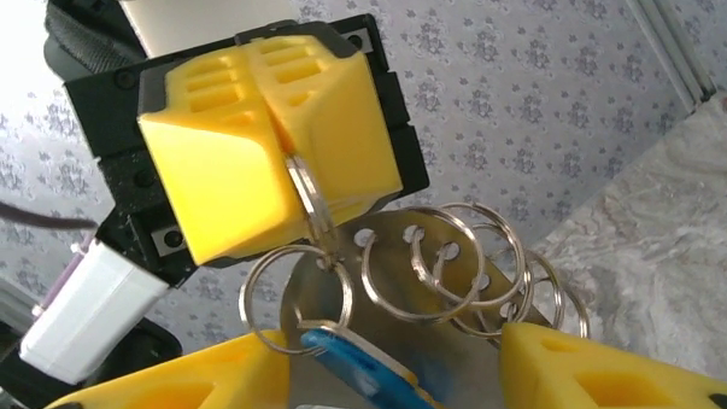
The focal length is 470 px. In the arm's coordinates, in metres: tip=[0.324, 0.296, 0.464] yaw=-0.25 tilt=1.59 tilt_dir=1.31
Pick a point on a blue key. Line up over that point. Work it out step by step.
Blue key: at (362, 360)
Where the gripper would land: (392, 347)
Offset right in the picture ~ -0.004 m
Offset up in the picture ~ -0.004 m
Picture right, in the arm's axes = (cos(yaw), sin(yaw)) = (cos(-0.25), sin(-0.25)) = (0.969, -0.247)
Picture up, in the arm's axes = (-sin(yaw), cos(yaw)) = (0.247, 0.969)
Move = offset right * picture right + offset up * picture up = -0.004 * (0.969, -0.247) + (-0.004) * (0.247, 0.969) = (-0.005, -0.003) m
Target = tip + move = (0.324, 0.296) + (-0.005, -0.003) = (0.319, 0.293) m
Length of the move = sqrt((-0.005)**2 + (-0.003)**2) = 0.006 m
Lined up to begin with (within 0.02 m)? 0.006 < 0.02, so yes
